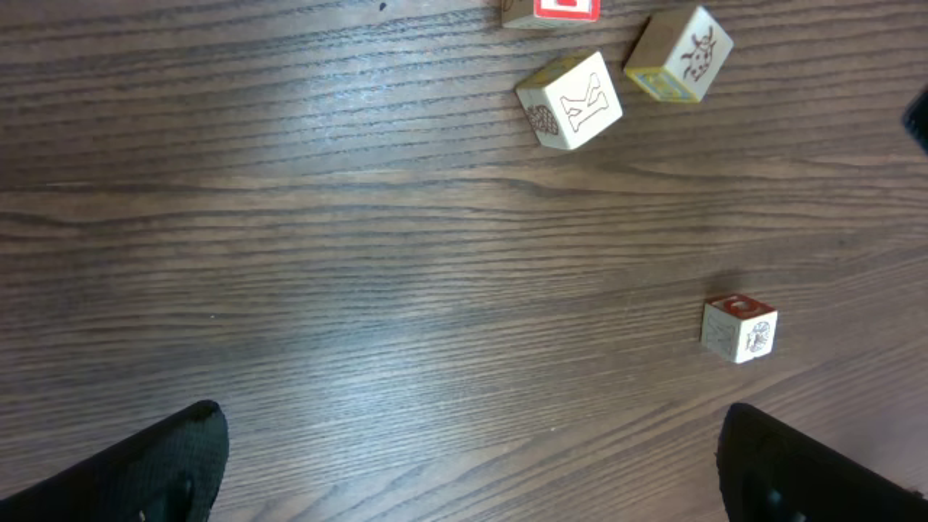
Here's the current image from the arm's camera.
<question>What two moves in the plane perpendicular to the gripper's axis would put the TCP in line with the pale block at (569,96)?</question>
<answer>Go 43 millimeters to the right and 48 millimeters up.</answer>
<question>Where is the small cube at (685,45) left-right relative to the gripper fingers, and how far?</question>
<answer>Probably 97 millimeters to the right.</answer>
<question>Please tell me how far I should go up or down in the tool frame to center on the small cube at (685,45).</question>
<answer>Move 67 millimeters up.</answer>
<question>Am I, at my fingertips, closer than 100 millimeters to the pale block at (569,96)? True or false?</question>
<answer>False.</answer>
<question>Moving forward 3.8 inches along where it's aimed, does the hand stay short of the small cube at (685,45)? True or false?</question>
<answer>True.</answer>
